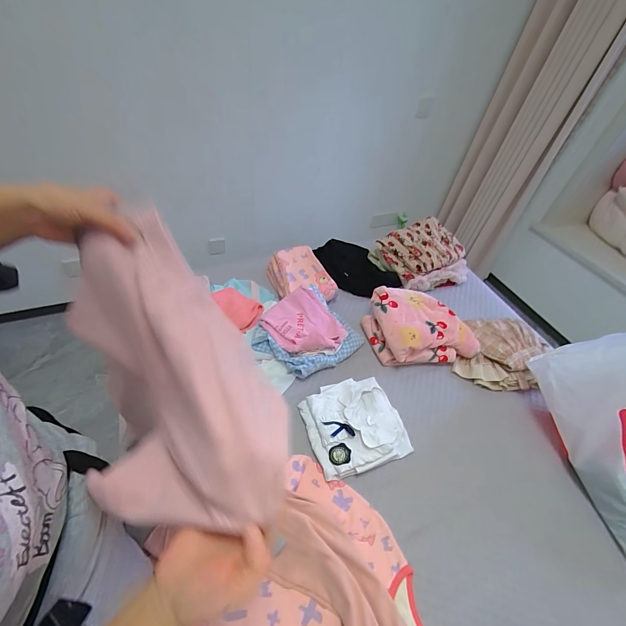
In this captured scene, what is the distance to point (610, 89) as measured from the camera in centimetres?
154.3

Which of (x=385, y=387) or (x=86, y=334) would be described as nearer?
(x=86, y=334)

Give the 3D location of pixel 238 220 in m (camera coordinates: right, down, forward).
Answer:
(-0.403, -0.492, 1.720)

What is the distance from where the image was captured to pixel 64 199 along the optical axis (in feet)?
1.12

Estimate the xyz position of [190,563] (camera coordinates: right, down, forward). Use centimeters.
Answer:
(-10.1, 20.5, 25.3)

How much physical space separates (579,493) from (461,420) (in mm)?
318

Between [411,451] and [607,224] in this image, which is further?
[607,224]

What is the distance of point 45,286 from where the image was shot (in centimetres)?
151.2

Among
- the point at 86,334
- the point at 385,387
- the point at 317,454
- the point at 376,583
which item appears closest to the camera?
the point at 86,334

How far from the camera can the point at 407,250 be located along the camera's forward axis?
1.28m

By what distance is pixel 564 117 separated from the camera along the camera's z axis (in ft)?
5.42

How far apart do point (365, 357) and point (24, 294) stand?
5.490 ft

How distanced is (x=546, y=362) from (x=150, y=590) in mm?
1010

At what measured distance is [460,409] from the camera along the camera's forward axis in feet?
3.23

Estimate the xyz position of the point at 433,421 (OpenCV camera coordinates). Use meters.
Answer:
(0.357, 0.324, 0.955)

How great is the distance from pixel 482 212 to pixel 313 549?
2.15m

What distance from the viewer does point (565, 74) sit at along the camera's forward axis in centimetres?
162.6

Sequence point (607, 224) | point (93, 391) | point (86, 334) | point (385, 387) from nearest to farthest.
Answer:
point (86, 334) → point (385, 387) → point (93, 391) → point (607, 224)

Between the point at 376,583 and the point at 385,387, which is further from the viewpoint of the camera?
the point at 385,387

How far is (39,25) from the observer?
773 millimetres

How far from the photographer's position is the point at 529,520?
0.79m

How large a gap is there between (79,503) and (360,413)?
0.68 metres

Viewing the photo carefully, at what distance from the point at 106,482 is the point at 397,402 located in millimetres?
808
